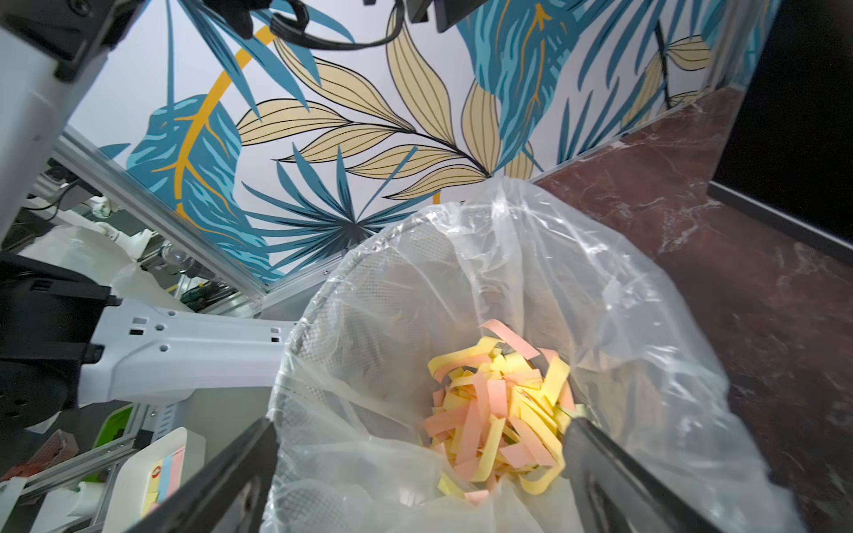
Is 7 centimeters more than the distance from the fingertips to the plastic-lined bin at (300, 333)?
No
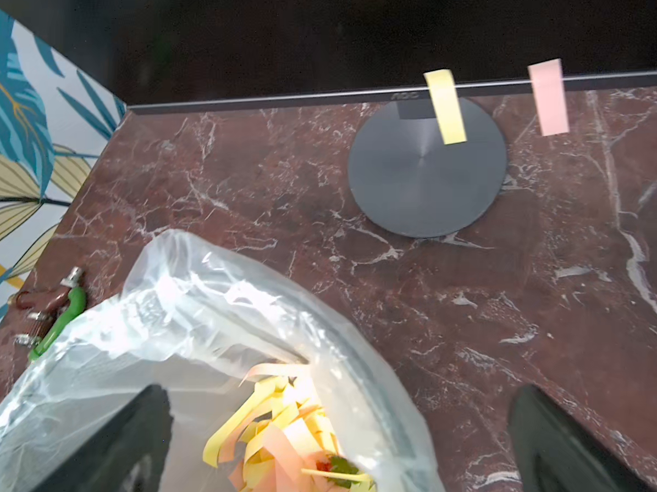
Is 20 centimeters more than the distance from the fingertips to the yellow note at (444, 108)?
No
